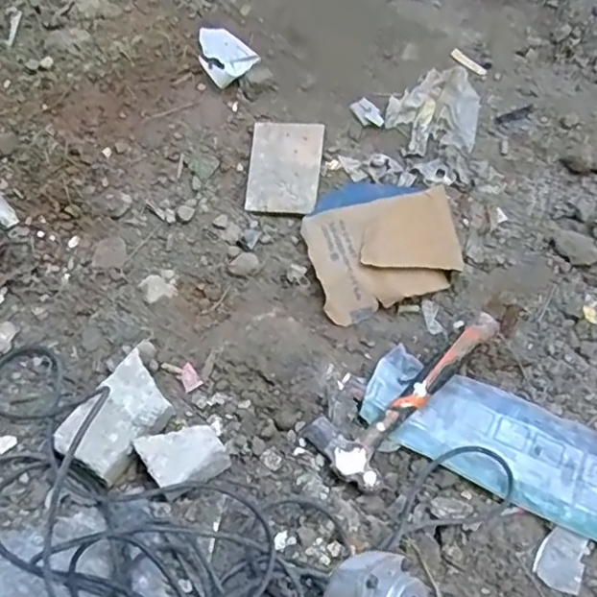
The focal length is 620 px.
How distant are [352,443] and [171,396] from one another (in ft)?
0.72

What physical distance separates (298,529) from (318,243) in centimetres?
34.8

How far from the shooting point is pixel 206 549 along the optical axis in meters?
0.62

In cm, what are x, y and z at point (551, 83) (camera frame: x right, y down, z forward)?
(37.5, -31.8, 91.9)

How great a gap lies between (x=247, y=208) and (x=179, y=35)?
1.107ft

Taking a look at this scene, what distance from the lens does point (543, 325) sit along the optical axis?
75.8 centimetres

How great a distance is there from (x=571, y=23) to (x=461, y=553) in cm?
80.0

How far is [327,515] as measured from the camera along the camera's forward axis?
64.4 centimetres

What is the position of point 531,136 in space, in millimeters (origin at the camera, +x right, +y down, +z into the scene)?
(334, -232, 889)

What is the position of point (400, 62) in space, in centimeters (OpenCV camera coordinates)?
(15.4, -35.5, 93.4)

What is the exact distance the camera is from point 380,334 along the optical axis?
765 mm

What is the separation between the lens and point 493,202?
2.769 ft

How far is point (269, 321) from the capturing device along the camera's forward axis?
0.77m

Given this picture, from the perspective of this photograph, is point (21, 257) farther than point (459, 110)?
No

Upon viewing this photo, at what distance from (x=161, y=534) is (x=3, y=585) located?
14.7cm

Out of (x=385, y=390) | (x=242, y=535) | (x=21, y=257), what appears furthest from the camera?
(x=21, y=257)

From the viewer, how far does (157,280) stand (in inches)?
31.27

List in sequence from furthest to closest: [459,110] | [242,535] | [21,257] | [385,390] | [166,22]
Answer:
[166,22] > [459,110] > [21,257] > [385,390] > [242,535]

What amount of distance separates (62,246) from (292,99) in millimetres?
395

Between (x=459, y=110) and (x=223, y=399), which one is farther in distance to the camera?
(x=459, y=110)

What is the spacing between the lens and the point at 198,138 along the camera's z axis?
893 mm

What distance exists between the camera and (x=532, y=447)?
690 mm

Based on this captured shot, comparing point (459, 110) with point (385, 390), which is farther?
point (459, 110)
